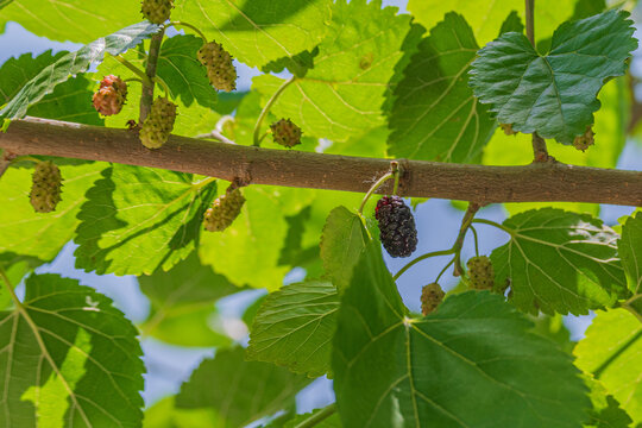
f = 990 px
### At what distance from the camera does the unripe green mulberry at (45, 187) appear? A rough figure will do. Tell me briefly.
Approximately 35 centimeters.

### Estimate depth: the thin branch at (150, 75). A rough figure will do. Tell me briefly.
Approximately 34 centimeters.

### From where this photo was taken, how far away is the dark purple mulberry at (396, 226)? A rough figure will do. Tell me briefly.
Looks like 34 centimeters.

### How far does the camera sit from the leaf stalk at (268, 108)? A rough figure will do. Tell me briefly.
It's 38 centimeters away.

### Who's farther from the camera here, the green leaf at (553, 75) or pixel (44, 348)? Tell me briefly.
Pixel (44, 348) is further.

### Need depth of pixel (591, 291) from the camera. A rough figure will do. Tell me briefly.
Pixel (591, 291) sits about 36 centimeters away.

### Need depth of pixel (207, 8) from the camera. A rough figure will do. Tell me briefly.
Looks like 35 centimeters.

